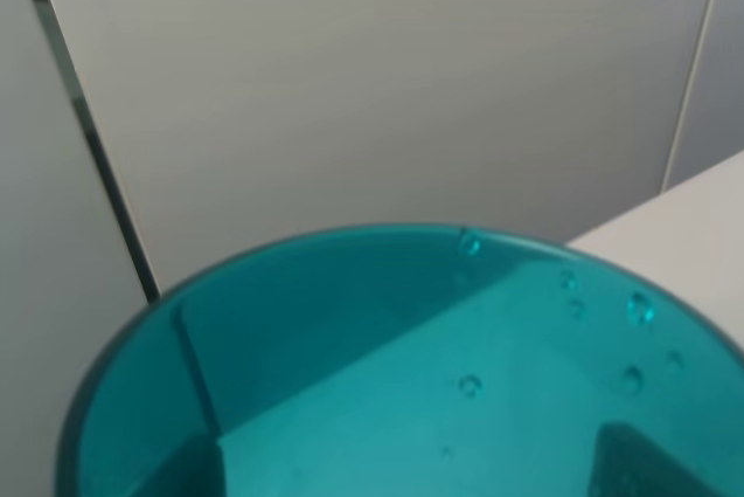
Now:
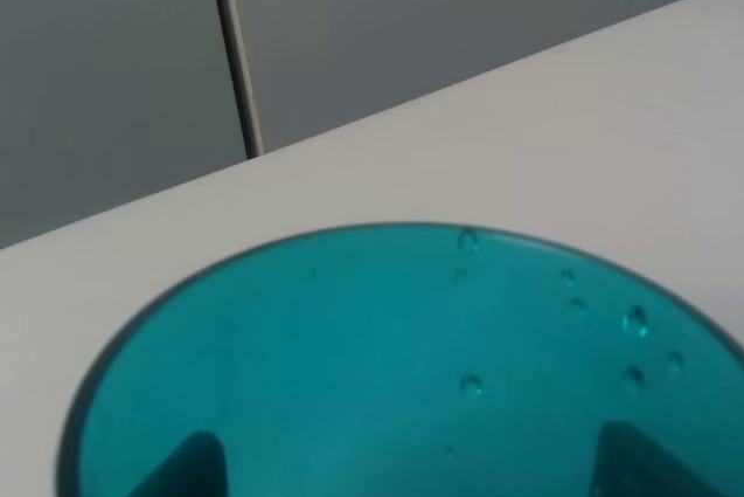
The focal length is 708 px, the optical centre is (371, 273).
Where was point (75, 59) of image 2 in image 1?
out of view
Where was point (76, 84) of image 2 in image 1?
out of view
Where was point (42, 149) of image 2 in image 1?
out of view
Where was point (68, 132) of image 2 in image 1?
out of view
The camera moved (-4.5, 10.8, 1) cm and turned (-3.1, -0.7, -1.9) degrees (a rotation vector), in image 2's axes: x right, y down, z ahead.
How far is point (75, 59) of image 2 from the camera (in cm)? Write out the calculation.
Match in image 1: out of view, so can't triangulate
Estimated depth: about 32.7 cm
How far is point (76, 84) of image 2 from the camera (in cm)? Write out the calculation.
Match in image 1: out of view, so can't triangulate
Estimated depth: about 33.4 cm
